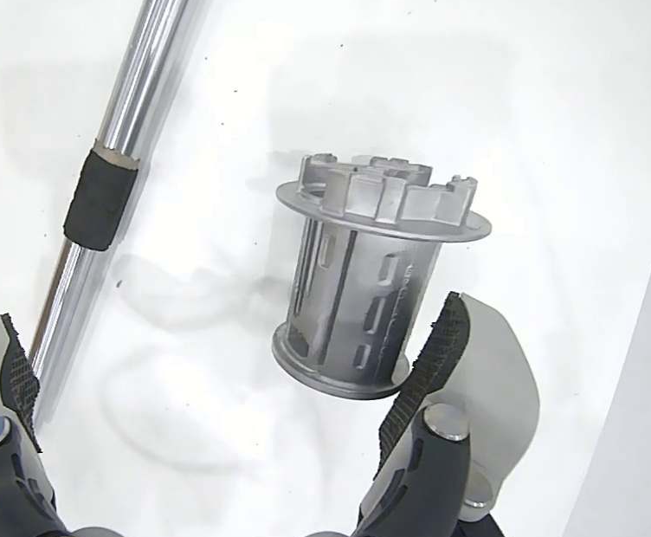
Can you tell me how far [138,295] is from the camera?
15.7cm

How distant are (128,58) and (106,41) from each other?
22mm

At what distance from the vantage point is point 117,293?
0.511ft

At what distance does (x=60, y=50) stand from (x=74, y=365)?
4.97 inches

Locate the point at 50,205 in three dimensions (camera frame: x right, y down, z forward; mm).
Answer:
(-110, -25, 148)

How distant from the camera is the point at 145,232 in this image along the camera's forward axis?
151 mm

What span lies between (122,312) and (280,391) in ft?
0.242

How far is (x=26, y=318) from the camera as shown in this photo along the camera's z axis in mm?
160

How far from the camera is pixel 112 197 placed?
0.434ft

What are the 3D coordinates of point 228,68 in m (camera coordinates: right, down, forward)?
(-0.034, -0.068, 0.141)

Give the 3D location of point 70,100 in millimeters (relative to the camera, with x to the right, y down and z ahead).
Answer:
(-94, -62, 138)

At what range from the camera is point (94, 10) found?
0.132 metres

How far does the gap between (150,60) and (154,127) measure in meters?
0.022

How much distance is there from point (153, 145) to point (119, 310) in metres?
0.068

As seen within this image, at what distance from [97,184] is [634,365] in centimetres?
101.5

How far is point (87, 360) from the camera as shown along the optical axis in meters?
0.162

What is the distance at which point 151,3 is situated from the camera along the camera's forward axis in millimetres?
120

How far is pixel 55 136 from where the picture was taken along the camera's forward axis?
0.141 m
